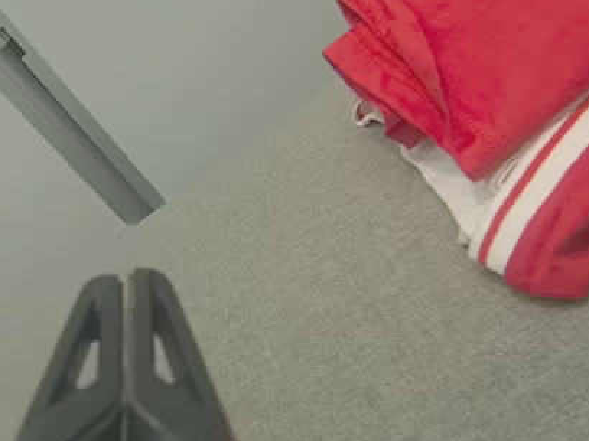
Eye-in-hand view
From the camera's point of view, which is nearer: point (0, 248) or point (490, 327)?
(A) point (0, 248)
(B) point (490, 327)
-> B
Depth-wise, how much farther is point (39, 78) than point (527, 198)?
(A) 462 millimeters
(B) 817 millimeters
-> A
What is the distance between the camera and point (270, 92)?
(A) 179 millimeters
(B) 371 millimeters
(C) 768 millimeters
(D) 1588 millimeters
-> C
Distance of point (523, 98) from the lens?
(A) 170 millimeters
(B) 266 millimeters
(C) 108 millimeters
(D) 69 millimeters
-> B
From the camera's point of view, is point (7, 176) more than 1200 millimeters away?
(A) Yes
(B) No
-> B
